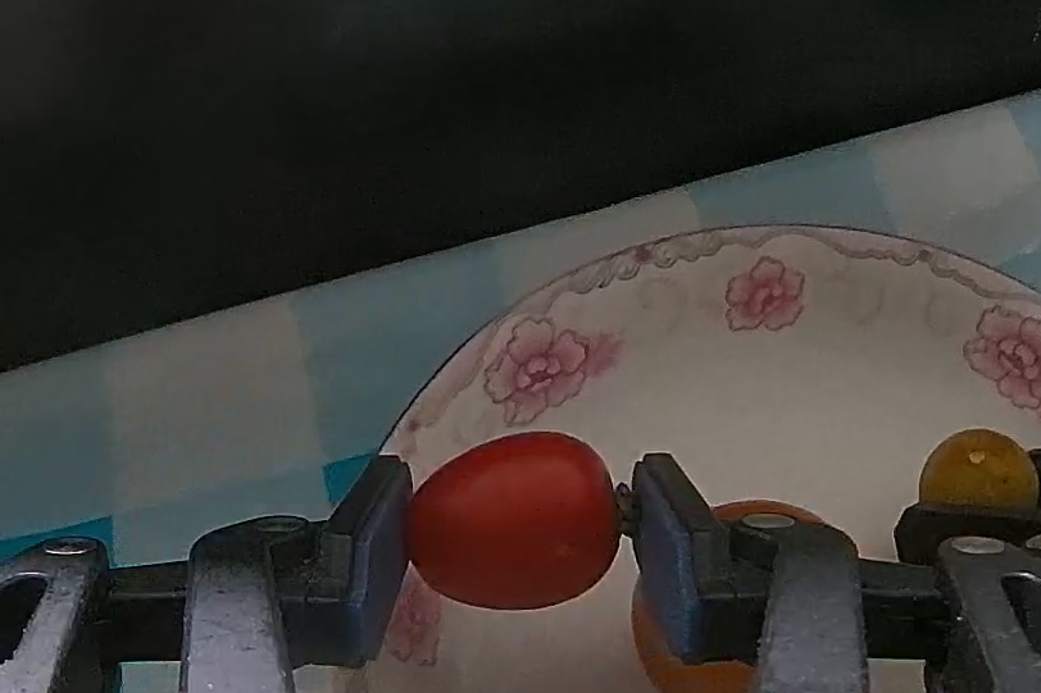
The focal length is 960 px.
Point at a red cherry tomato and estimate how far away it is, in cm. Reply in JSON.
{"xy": [514, 525], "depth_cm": 13.4}
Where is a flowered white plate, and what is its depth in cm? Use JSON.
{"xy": [799, 364], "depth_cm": 21.5}
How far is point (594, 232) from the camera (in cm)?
25.4
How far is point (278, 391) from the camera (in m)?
0.23
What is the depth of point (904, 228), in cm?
25.2
